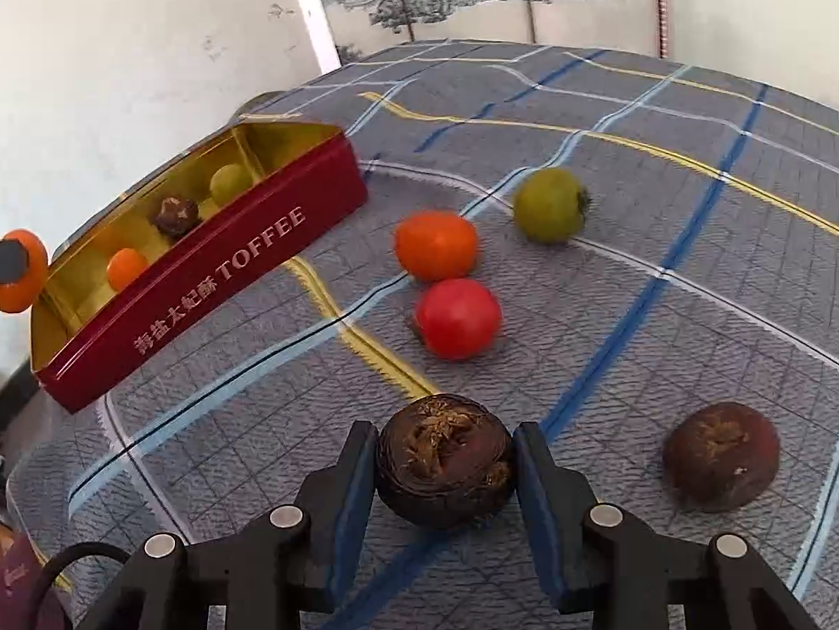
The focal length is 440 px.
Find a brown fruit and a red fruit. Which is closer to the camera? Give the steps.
Brown fruit: pixel (723, 452), depth ≈ 9.9 cm
Red fruit: pixel (457, 312), depth ≈ 15.4 cm
Comparison: 9.9 < 15.4
Closer to the camera: brown fruit
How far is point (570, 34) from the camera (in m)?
0.875
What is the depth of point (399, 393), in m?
0.162
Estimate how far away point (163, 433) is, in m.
0.136
